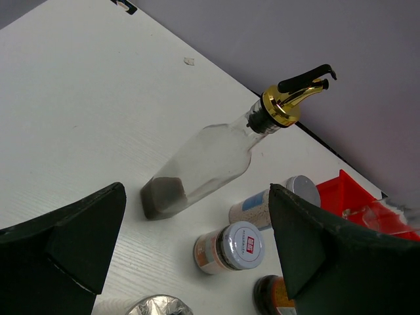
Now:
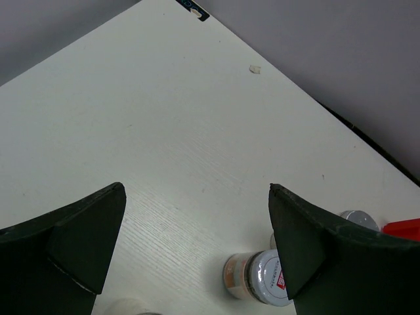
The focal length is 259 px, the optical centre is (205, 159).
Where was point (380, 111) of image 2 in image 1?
hidden
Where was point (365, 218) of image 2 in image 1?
[306, 181]
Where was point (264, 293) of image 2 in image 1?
[238, 260]
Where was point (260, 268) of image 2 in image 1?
[230, 240]
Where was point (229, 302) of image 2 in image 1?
[204, 279]
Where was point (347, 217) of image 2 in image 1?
[293, 183]
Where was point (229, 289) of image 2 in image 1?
[202, 267]
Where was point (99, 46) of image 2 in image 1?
[21, 42]
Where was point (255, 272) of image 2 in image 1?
[227, 244]
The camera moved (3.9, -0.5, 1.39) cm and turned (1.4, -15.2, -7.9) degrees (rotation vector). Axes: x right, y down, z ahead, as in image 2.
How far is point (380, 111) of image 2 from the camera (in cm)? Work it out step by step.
Same point in image 1: hidden, so can't triangulate
Estimated depth ≈ 57.5 cm
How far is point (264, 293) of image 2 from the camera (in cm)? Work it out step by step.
Same point in image 1: (238, 260)
Lens distortion: small
Corrected for the turn = (238, 260) rotated by (-1.4, 15.2, 7.9) degrees = (296, 283)
Disparity in x = 296 - 264 = 32 px
Pixels from centre = 296 - 205 = 91 px
Depth = (focal length * move right - pixels from centre * move ahead) / disparity = (259 * 3.9 - 91 * 1.39) / 32 = (1010.1 - 126.49) / 32 = 883.61 / 32 = 27.6 cm
